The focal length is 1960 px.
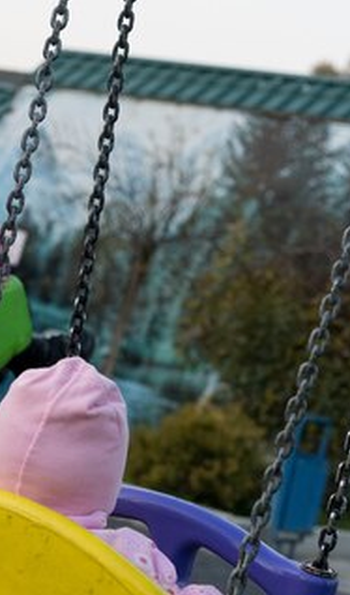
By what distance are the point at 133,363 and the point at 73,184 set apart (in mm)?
1813

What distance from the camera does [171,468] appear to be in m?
12.0

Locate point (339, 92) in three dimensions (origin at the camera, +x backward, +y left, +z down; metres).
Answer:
(-16.01, -1.34, -1.67)

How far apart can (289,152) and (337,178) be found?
1.67ft

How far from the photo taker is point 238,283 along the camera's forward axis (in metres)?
14.6

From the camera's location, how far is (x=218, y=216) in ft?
51.4

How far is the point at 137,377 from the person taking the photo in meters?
15.6

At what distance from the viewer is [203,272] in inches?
609

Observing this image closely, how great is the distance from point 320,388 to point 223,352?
1119 millimetres

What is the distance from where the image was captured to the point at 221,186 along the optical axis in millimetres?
15714

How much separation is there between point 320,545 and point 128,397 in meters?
12.8

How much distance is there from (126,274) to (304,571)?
13151mm

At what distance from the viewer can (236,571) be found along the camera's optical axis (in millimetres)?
2576

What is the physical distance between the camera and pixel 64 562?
254cm

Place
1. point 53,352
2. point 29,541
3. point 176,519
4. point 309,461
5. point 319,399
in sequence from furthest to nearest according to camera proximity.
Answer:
point 319,399, point 309,461, point 53,352, point 176,519, point 29,541

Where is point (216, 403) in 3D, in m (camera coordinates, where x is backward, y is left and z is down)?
(-14.51, -0.31, 0.79)

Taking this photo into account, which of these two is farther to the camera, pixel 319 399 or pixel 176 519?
pixel 319 399

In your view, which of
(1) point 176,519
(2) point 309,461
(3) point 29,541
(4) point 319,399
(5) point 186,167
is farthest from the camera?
(5) point 186,167

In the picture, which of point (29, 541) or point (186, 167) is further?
point (186, 167)

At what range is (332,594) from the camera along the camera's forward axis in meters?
2.82

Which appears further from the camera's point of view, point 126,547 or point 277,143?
point 277,143

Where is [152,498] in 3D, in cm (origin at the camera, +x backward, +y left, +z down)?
(-329, 4, 34)

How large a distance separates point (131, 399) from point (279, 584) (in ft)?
41.4
